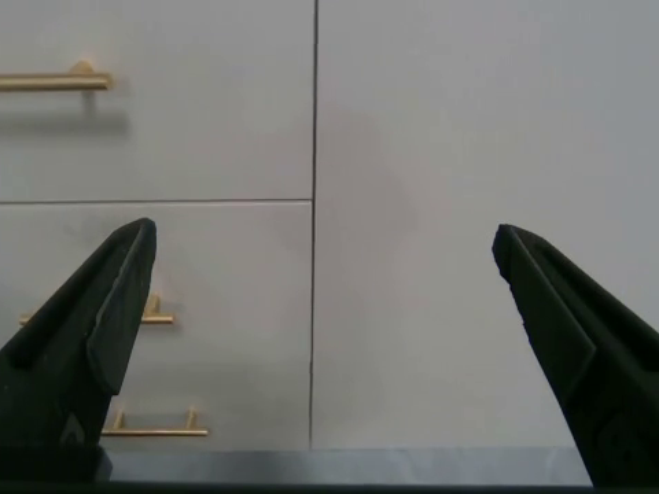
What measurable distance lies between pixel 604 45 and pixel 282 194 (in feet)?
0.727

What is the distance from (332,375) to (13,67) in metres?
0.396

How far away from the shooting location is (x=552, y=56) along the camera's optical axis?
0.916 feet

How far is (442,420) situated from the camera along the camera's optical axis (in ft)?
1.875

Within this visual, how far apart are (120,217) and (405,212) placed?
222 mm

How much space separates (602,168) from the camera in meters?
0.335

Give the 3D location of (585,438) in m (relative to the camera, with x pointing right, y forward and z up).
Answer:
(0.050, 0.091, -0.038)

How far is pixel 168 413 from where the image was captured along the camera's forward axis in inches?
21.05

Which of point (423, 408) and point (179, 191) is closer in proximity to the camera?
point (179, 191)

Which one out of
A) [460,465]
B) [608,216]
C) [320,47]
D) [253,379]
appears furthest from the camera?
[460,465]

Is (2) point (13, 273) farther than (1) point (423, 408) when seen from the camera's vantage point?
No

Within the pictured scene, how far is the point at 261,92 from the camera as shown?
0.927 ft

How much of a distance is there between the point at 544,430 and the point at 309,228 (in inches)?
18.06

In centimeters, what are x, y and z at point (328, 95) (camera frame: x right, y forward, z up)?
(-0.1, 28.7, 9.7)

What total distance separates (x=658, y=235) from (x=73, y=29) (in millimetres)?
452

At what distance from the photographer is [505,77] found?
0.938 ft

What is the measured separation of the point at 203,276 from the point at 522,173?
0.873 feet

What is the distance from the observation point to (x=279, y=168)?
32.0 centimetres

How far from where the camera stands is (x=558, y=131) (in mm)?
313

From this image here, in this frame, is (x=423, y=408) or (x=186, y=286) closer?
(x=186, y=286)

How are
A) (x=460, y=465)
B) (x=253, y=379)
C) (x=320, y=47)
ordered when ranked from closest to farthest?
(x=320, y=47), (x=253, y=379), (x=460, y=465)

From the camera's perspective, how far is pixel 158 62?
26.6 cm

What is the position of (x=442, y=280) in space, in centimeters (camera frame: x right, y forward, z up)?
(9.8, 40.4, -3.0)
